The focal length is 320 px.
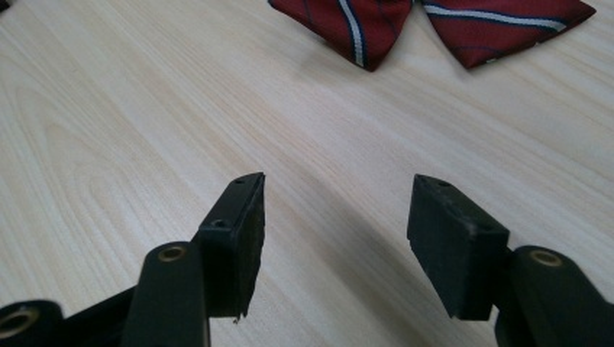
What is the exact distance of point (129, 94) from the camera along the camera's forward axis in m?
0.180

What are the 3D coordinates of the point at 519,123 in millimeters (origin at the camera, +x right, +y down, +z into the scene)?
(94, -22, 138)

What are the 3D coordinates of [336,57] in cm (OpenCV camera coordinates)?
(1.6, -6.1, 16.4)

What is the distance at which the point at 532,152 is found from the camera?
0.437 ft

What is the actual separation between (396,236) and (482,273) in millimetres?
63

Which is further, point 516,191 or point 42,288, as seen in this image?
point 42,288

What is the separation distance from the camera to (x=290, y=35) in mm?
174

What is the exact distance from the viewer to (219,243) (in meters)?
0.068

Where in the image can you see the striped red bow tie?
[469,35]

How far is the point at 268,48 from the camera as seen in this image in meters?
0.174

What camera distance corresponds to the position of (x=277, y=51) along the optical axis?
0.565ft

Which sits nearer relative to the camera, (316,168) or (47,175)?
(316,168)

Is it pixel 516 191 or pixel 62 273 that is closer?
pixel 516 191

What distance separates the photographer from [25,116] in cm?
18.9

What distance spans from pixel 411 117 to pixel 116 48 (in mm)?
181

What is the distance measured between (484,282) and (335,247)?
71 millimetres

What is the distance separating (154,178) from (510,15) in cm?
18.9

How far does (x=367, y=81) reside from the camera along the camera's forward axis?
15.7 centimetres
